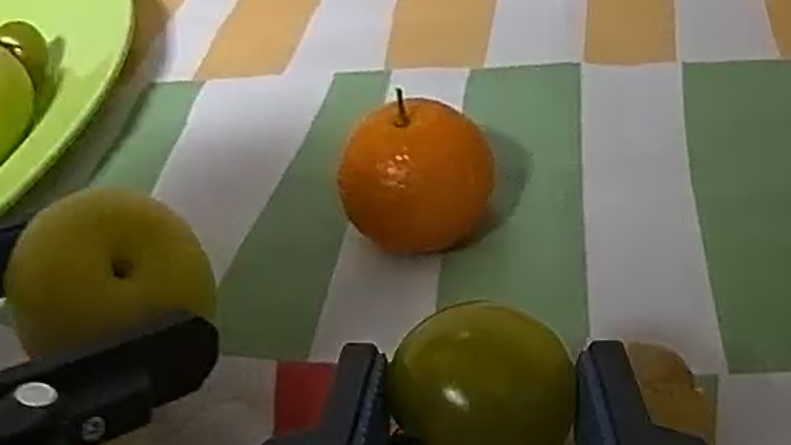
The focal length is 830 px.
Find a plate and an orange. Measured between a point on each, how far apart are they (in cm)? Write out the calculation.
Plate: at (77, 4), depth ≈ 32.2 cm
Orange: at (412, 174), depth ≈ 20.1 cm
Offset across the image ≈ 17.1 cm
Depth offset = 32.2 - 20.1 = 12.1 cm
Distance = sqrt(offset across the image^2 + depth offset^2) = sqrt(17.1^2 + 12.1^2) = 20.9 cm
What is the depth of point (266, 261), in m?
0.222
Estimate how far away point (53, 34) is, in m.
0.318
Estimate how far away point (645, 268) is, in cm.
20.4
